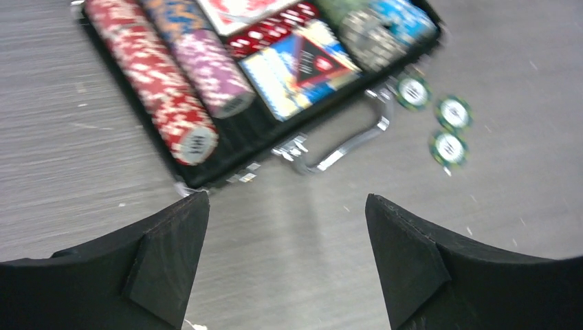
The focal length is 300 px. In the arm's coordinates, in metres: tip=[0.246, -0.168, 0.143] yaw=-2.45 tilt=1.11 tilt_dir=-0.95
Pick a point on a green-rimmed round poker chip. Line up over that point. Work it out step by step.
Green-rimmed round poker chip: pixel (448, 147)
Spot straight below the gripper: (268, 217)
Gap right in the picture ~ 0.184 m
Gap up in the picture ~ 0.071 m
Picture right, in the arm's axes = (cos(yaw), sin(yaw)) = (cos(-2.45), sin(-2.45)) = (-0.770, -0.638)
Picture up, in the arm's axes = (-sin(yaw), cos(yaw)) = (0.638, -0.770)
Move = gap right * picture right + gap up * picture up = 0.184 * (-0.770, -0.638) + 0.071 * (0.638, -0.770) = (-0.096, -0.172) m
Target = tip + move = (0.246, -0.168) + (-0.096, -0.172) = (0.150, -0.340) m
Distance to move = sqrt((-0.096)**2 + (-0.172)**2) = 0.197 m
Lined up already (within 0.02 m)? 0.197 >= 0.02, so no
